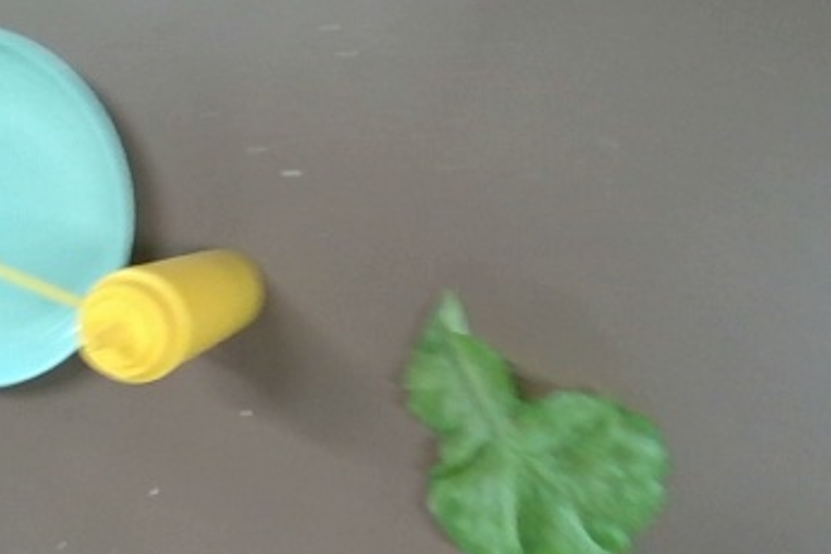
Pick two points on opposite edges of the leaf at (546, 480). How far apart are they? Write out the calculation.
Real size: about 14.2 cm
Opposite edges: (408, 391), (633, 536)
Apparent size = sqrt((633 - 408)^2 + (536 - 391)^2) = 268 px
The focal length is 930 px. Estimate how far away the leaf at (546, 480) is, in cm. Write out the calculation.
Depth = focal length * real size / apparent size = 930 * 14.2 / 268 = 49.3 cm
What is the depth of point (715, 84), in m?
0.448
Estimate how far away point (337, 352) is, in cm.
51.0
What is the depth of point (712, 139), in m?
0.453
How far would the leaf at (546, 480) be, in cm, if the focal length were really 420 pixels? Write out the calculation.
Depth = focal length * real size / apparent size = 420 * 14.2 / 268 = 22.3 cm
